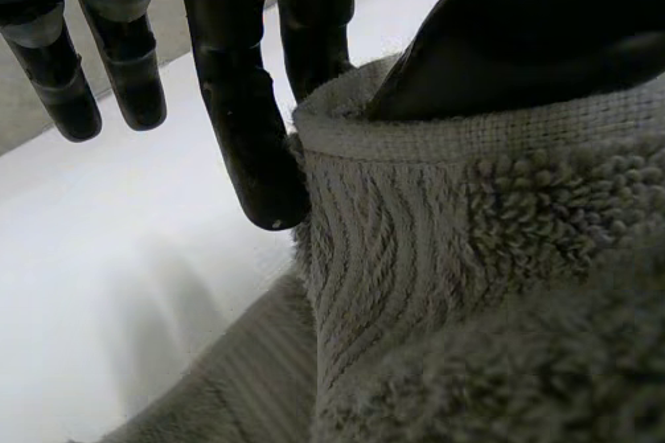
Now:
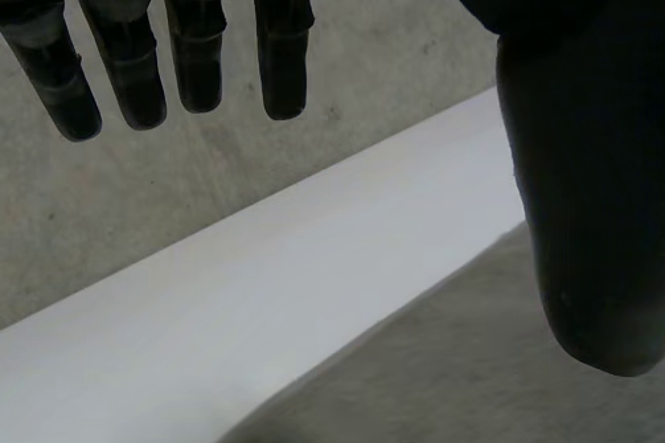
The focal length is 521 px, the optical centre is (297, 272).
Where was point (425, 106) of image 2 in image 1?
out of view
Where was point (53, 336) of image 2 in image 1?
[72, 152]
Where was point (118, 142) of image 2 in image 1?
out of view
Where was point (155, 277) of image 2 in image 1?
[184, 81]
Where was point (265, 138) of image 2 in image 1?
out of view
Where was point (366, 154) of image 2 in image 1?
out of view
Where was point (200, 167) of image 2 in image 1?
out of view
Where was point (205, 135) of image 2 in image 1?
out of view
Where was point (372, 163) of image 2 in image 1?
out of view
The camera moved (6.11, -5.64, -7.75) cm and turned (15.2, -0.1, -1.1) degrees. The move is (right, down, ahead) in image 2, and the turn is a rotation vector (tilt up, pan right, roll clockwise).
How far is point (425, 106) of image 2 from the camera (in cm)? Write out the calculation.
Same point in image 1: out of view, so can't triangulate
Depth ≈ 86.3 cm
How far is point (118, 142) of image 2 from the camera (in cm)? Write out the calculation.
Same point in image 1: out of view, so can't triangulate
Depth ≈ 65.2 cm
